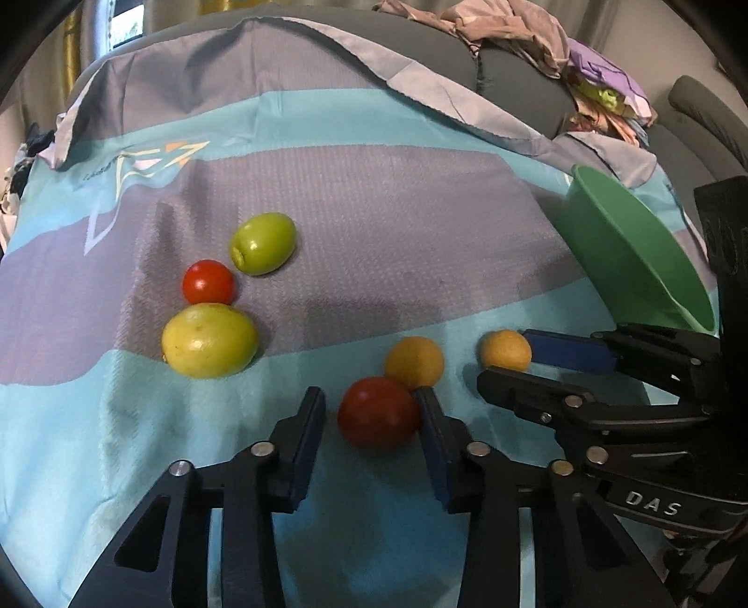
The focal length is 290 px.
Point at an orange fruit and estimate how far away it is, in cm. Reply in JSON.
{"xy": [414, 361], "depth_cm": 12.2}
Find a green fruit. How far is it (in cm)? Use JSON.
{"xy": [263, 242], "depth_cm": 14.0}
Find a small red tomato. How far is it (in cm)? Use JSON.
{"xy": [208, 281], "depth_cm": 12.7}
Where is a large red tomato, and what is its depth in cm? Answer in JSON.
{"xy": [377, 412], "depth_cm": 10.3}
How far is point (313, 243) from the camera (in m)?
0.174
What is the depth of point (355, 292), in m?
0.159
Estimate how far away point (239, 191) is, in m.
0.177
